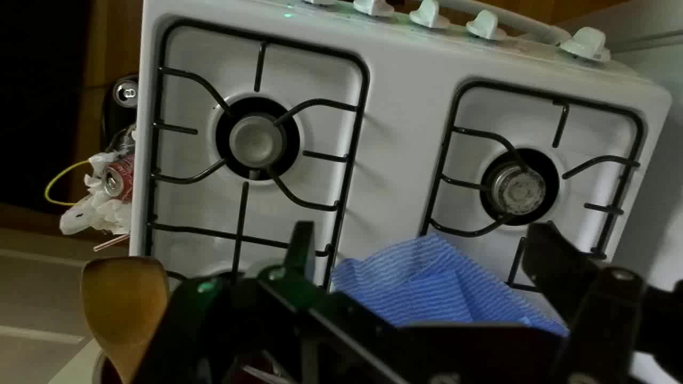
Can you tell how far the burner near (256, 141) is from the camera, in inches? 18 inches
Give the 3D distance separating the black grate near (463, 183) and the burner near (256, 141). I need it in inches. 10 inches
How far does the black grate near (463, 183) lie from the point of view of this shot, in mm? 467 millimetres
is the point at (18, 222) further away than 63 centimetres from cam yes
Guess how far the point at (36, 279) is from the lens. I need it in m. 1.17 metres
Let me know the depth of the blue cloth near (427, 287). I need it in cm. 46 centimetres
